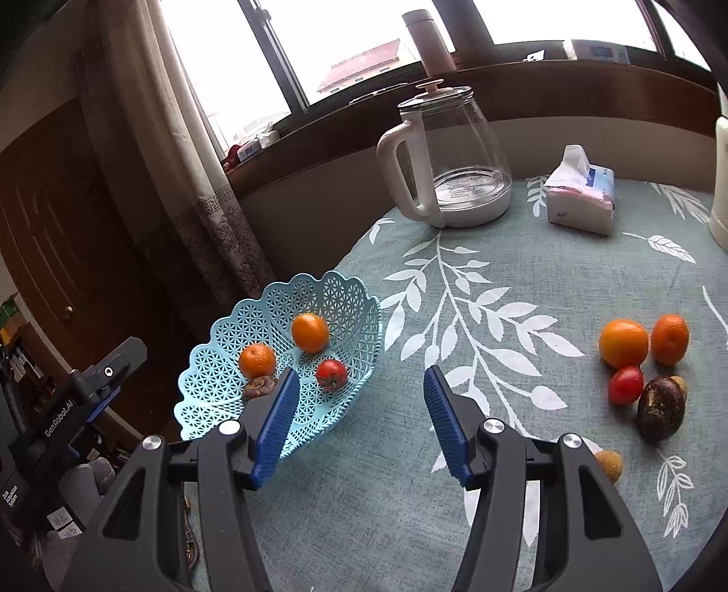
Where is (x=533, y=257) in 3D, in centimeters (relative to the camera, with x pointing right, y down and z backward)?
(18.6, -4.7, -26.1)

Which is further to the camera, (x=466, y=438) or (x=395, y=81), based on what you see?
(x=395, y=81)

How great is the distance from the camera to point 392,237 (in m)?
0.400

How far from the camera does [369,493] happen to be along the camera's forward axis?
15.9 cm

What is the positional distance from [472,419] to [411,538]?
11.7 centimetres

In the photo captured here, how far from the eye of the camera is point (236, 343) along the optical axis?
11.84 inches

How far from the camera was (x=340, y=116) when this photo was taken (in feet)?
1.796

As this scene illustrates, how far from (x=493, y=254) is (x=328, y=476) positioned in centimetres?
27.8

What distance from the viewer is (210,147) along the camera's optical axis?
710 mm

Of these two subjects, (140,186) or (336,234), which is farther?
(140,186)

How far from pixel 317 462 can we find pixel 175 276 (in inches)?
53.25

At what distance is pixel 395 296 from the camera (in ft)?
0.987

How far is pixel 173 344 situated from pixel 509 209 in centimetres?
177.8

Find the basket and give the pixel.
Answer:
(218,392)

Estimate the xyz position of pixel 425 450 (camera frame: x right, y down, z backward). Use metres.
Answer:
(0.044, 0.105, -0.173)

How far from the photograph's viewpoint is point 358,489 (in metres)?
0.164

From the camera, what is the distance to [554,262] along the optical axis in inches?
9.50

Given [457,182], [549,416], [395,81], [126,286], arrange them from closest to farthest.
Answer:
[549,416]
[457,182]
[395,81]
[126,286]
